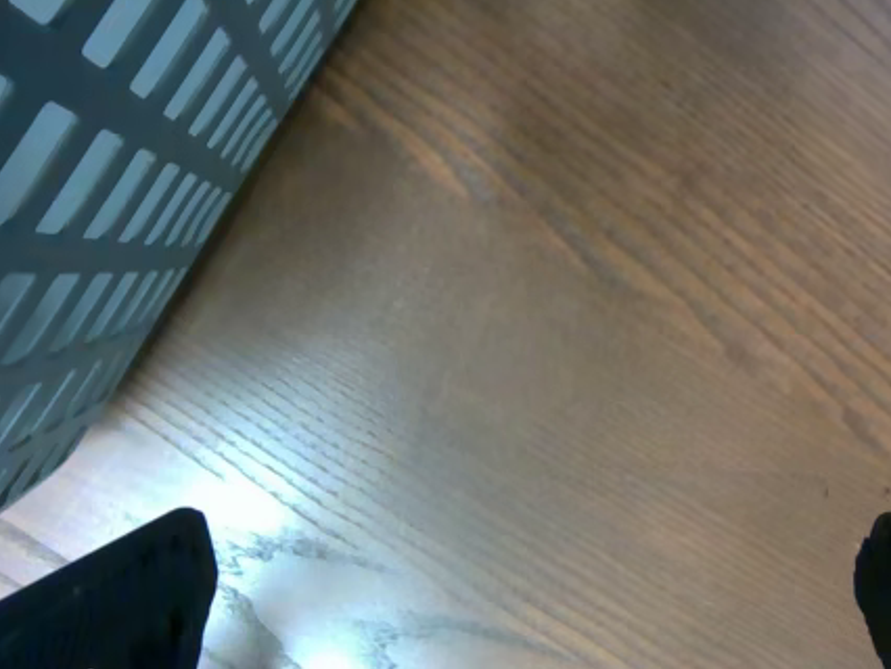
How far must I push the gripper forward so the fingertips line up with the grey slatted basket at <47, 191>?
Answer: 6.9cm.
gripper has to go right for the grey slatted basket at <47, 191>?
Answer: No.
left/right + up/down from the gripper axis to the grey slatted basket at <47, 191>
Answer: 10.3cm to the left, then 3.2cm up.
